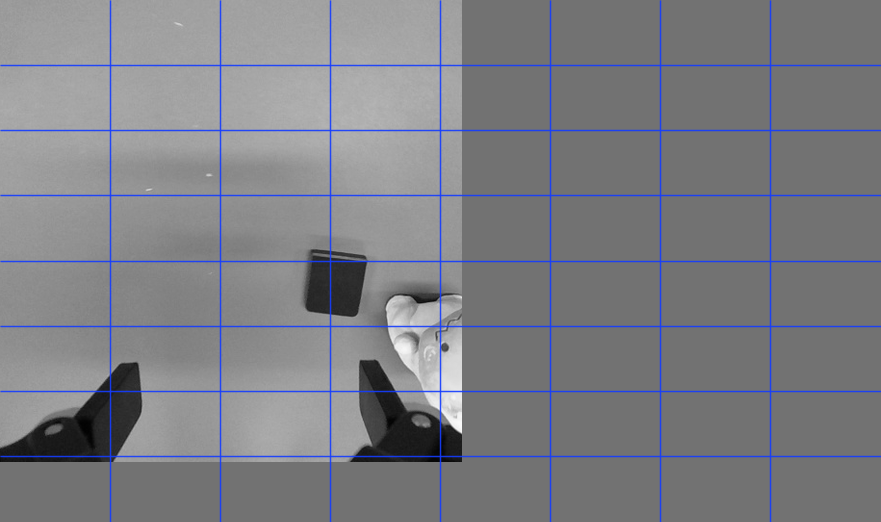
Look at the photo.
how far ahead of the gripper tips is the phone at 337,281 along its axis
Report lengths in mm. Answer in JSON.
{"value_mm": 321}
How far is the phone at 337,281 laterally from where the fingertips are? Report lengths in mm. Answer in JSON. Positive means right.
{"right_mm": 96}
